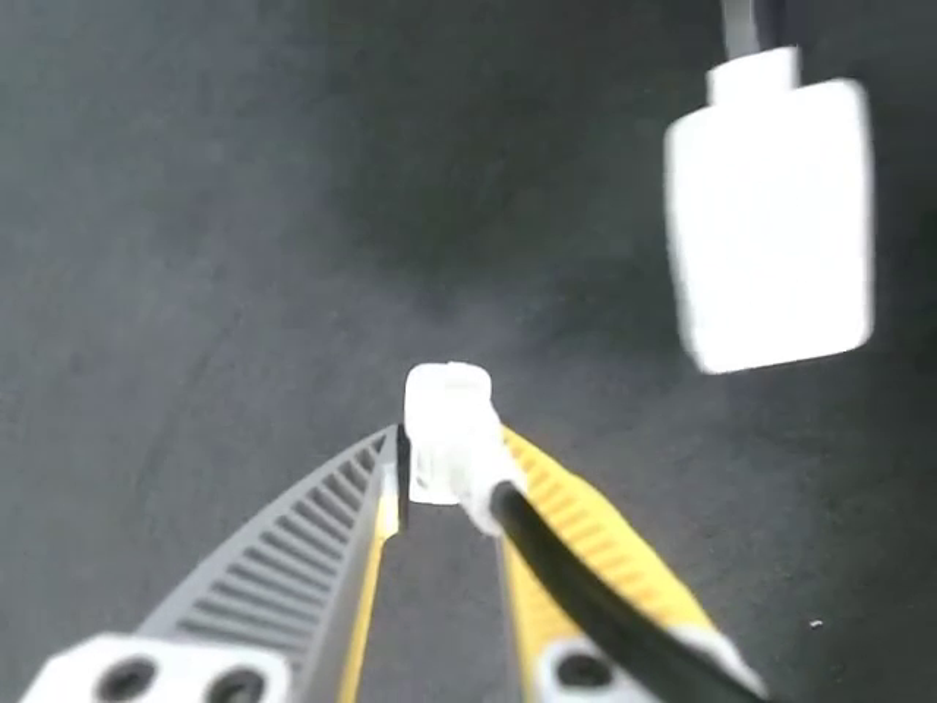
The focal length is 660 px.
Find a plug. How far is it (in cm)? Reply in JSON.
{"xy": [447, 432], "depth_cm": 12.5}
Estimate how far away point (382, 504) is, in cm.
11.3
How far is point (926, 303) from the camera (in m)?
0.14
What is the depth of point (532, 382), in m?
0.16
